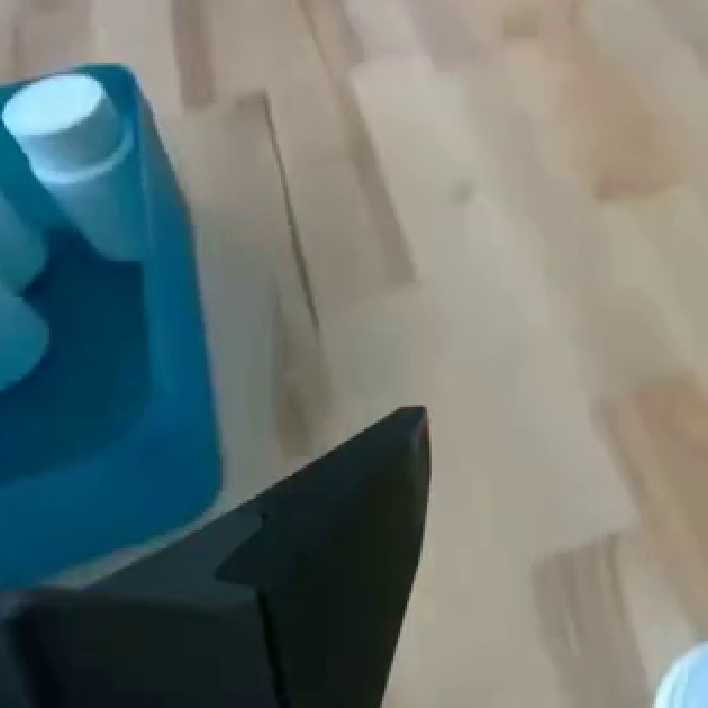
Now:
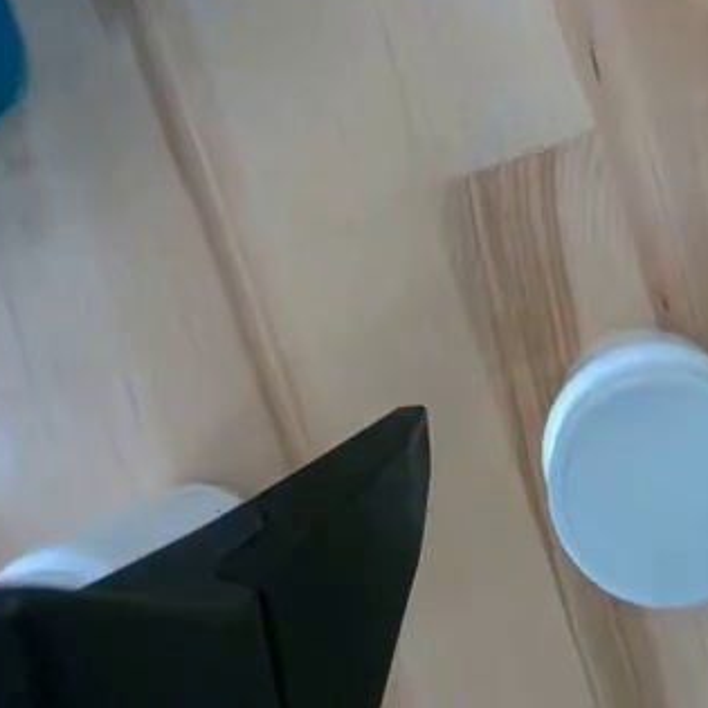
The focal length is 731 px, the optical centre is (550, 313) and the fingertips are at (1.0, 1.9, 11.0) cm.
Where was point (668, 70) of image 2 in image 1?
[689, 479]
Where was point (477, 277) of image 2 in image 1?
[562, 641]
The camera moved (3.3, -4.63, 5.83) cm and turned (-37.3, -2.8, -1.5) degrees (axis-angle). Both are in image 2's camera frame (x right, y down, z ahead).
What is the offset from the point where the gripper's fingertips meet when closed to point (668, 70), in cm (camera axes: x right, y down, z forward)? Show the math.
In image 1: (689, 479)
Lens distortion: small
Without the rotation = (689, 479) rotated by (37.3, 2.8, 1.5) degrees = (741, -16)
Shift in y = -16 − 70 = -86 px
Pixels from centre = -16 − 313 = -329 px
Depth = (focal length × move down − pixels from centre × move ahead) / shift = (731 × (-4.63) − (-329) × 5.83) / (-86) = (-3384.53 − (-1918.07)) / (-86) = -1466.46 / (-86) = 17.1 cm
Right of the camera = (x − centre x) × depth / focal length = (668 − 550) × 17.1 / 731 = 2.8 cm
Down from the camera = (y − centre y) × depth / focal length = (70 − 313) × 17.1 / 731 = -5.7 cm
Offset = (right, down, depth) − fingertips = (2.8, -5.7, 17.1) − (1.0, 1.9, 11.0) = (1.8, -7.6, 6.1) cm
Would closing now pinch that exact spot? no
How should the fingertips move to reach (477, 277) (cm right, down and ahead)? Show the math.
In image 1: (562, 641)
Lens distortion: small
Without the rotation = (562, 641) rotated by (37.3, 2.8, 1.5) degrees = (595, 143)
Shift in y = 143 − 277 = -134 px
Pixels from centre = 143 − 313 = -170 px
Depth = (focal length × move down − pixels from centre × move ahead) / shift = (731 × (-4.63) − (-170) × 5.83) / (-134) = (-3384.53 − (-991.1)) / (-134) = -2393.43 / (-134) = 17.9 cm
Right of the camera = (x − centre x) × depth / focal length = (477 − 550) × 17.9 / 731 = -1.8 cm
Down from the camera = (y − centre y) × depth / focal length = (277 − 313) × 17.9 / 731 = -0.9 cm
Offset = (right, down, depth) − fingertips = (-1.8, -0.9, 17.9) − (1.0, 1.9, 11.0) = (-2.8, -2.8, 6.9) cm
Would closing now pinch that exact spot? no
